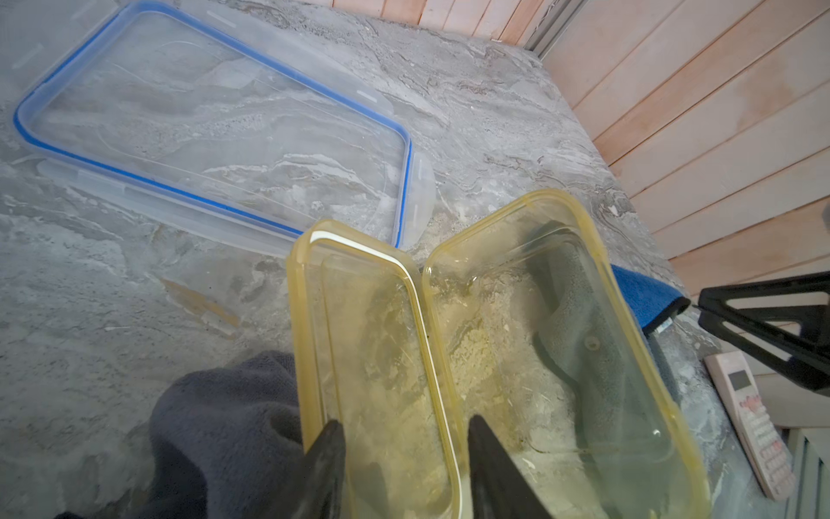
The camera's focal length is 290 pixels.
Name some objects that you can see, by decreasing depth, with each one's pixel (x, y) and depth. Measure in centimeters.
1. clear lid with blue seal: [215, 121], 21.4 cm
2. dark gray cloth: [225, 441], 10.2 cm

